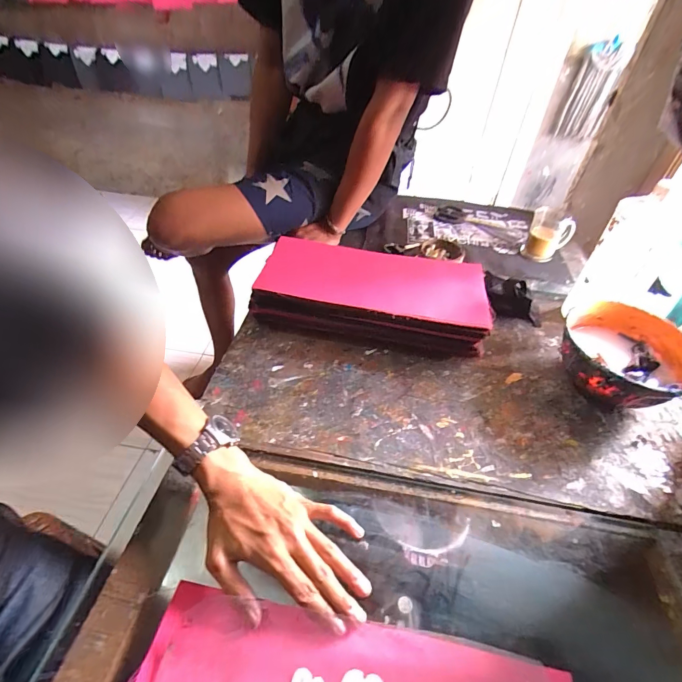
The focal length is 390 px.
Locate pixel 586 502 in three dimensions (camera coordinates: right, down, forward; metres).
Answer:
(0.276, 0.182, 0.434)

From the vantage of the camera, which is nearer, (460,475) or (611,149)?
(460,475)

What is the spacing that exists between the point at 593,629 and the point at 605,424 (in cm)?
24.9

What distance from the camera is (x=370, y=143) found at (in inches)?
24.73

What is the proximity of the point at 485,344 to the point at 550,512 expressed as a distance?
0.253m

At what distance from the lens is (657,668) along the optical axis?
0.330 metres

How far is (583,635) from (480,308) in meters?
0.384

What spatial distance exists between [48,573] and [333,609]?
26.7cm

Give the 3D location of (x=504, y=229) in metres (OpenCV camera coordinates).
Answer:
(0.360, -0.247, 0.852)

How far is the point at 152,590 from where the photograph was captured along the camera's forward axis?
1.171ft

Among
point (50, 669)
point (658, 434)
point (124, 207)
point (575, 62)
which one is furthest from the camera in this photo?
point (124, 207)

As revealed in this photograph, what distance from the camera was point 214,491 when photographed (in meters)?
0.376

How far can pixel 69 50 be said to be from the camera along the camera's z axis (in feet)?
5.612

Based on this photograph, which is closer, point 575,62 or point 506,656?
point 506,656

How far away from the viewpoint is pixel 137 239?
216.2 cm

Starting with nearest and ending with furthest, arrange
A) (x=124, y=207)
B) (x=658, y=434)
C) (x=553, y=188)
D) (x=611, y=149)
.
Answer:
(x=658, y=434) → (x=611, y=149) → (x=553, y=188) → (x=124, y=207)

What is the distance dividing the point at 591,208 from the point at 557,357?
1.732ft

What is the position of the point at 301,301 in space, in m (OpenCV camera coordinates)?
(-0.058, -0.057, 0.561)

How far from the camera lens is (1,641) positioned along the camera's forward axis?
322 millimetres

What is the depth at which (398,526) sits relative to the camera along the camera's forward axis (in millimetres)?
404

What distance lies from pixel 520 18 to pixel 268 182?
1.009 m

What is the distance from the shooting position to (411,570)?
375 mm

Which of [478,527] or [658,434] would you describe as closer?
[478,527]
